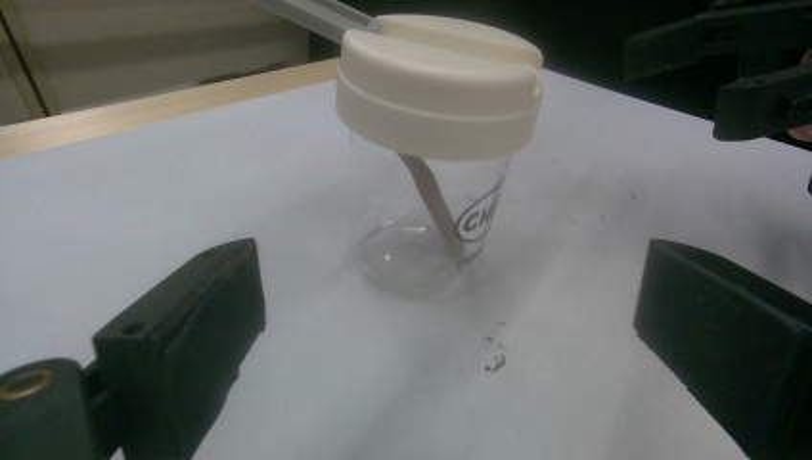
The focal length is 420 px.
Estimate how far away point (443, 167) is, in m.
0.156
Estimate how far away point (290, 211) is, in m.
0.255
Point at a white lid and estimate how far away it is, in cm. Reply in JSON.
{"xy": [437, 91], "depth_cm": 13.2}
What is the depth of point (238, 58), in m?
1.545
